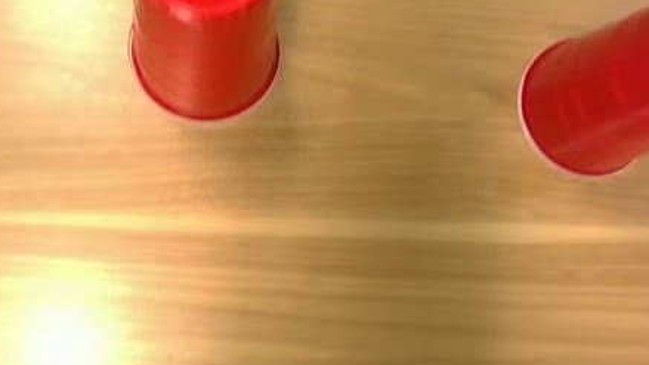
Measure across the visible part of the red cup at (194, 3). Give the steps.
True size ≈ 6.6 cm
Opposite edges: (135, 3), (274, 3)
Size in pixels = 274 - 135 = 139 px
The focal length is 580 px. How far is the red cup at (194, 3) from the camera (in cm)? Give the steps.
Distance = focal length * true size / size in pixels = 580 * 6.6 / 139 = 27.5 cm
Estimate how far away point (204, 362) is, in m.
0.352
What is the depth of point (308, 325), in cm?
36.0
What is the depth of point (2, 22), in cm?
35.6
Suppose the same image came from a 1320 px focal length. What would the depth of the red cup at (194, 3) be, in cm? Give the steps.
Distance = focal length * true size / size in pixels = 1320 * 6.6 / 139 = 62.7 cm
